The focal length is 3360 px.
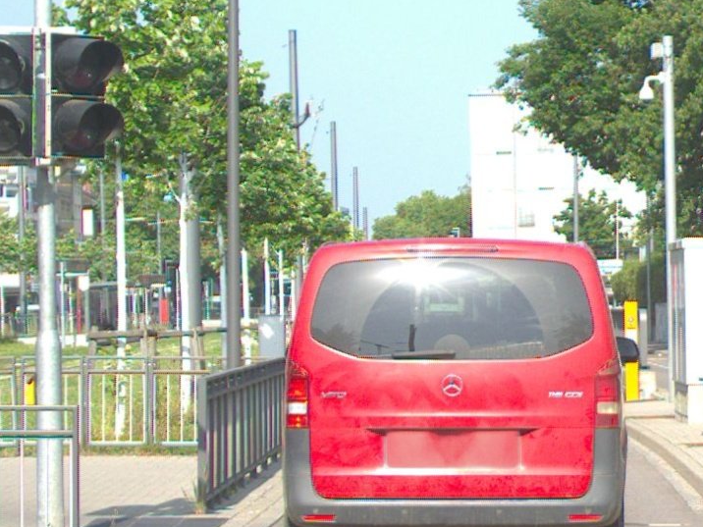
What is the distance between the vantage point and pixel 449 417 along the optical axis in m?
17.3

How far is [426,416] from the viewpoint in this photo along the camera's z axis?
17346mm

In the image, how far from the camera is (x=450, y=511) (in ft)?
56.9

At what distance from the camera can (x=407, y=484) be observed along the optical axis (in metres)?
17.3

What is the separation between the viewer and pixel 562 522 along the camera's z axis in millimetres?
17239

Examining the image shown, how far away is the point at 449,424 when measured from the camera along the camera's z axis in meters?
17.3

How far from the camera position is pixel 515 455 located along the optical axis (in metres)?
17.5

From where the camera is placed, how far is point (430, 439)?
17.3m

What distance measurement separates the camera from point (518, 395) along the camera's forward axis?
56.9ft
